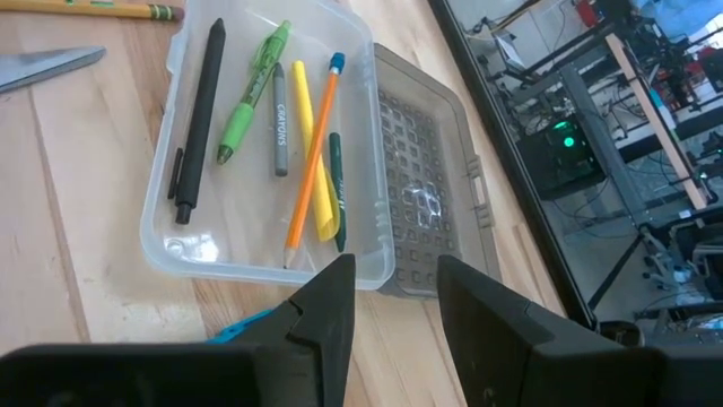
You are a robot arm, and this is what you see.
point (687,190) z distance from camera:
2411 mm
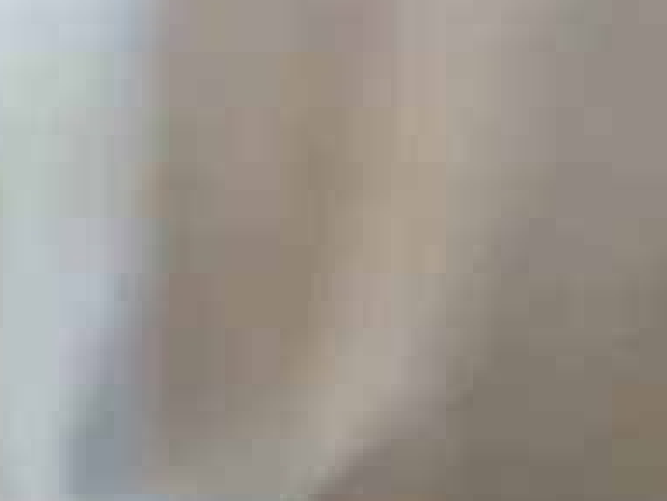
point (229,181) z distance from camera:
93 mm
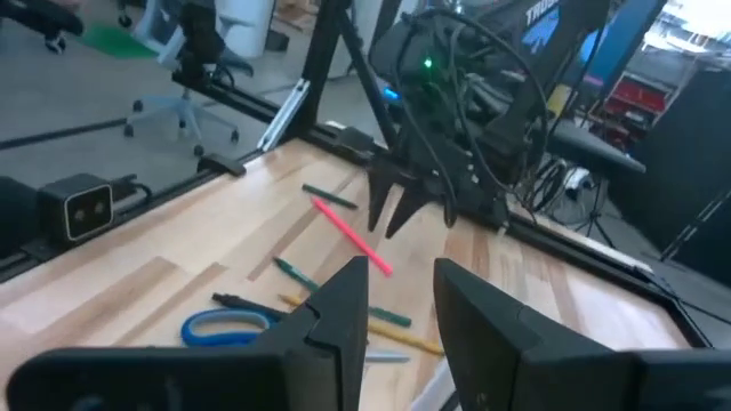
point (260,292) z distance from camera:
354 mm
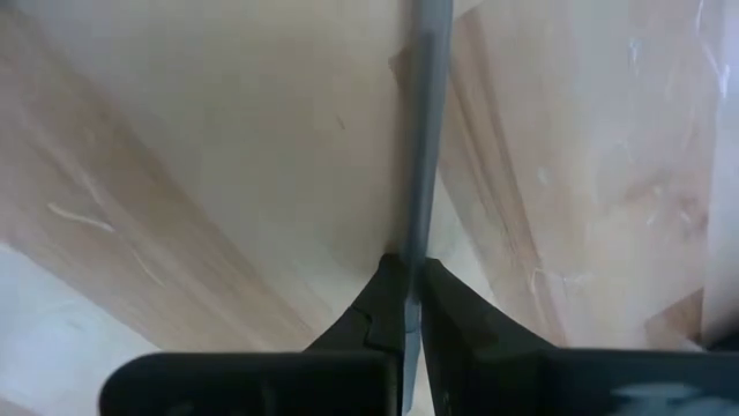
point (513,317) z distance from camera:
140 mm
